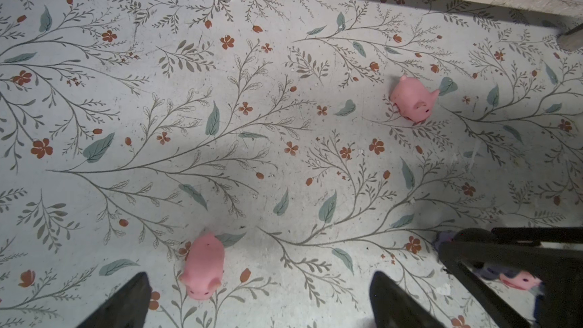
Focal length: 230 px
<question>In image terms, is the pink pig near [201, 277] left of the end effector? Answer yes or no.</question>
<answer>Yes.</answer>
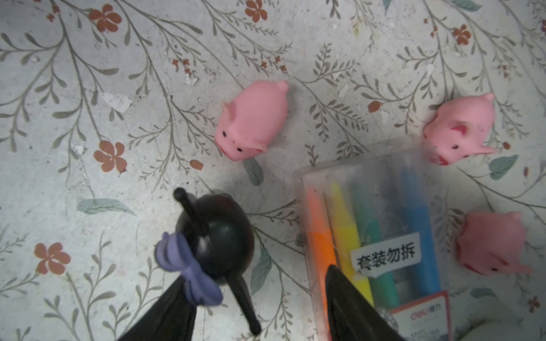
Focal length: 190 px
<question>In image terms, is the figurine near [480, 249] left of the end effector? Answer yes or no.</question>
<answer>No.</answer>
